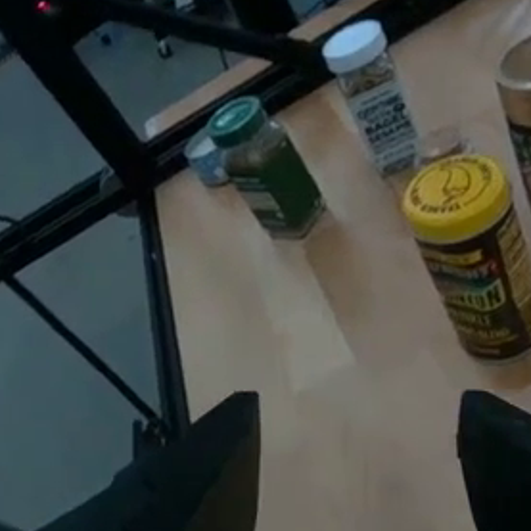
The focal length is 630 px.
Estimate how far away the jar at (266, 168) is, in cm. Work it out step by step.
Real size ≈ 11.6 cm
Edges: (227, 103), (306, 235)
Apparent size = √((306 - 227)² + (235 - 103)²) = 154 px
Depth = focal length · real size / apparent size = 630 · 11.6 / 154 = 47.5 cm
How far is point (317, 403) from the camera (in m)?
0.39
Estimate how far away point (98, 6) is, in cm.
56.4
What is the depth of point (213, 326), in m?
0.48
